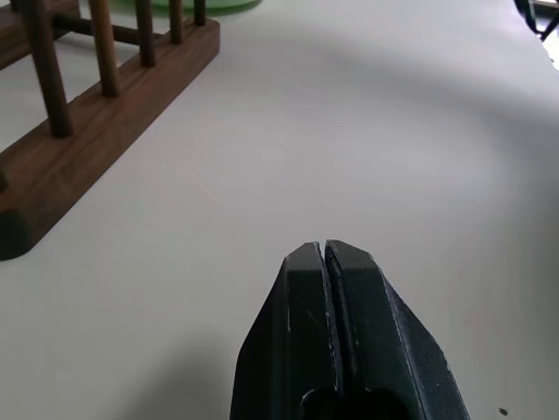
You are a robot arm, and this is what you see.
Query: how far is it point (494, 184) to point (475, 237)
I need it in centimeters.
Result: 4.8 centimeters
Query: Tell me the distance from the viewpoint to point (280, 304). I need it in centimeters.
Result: 7.3 centimeters
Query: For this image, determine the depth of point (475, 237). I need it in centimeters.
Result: 18.0 centimeters
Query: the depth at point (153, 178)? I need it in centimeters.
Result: 18.7 centimeters
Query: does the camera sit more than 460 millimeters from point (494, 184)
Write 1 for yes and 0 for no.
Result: 0
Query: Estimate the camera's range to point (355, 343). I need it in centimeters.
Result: 6.3 centimeters
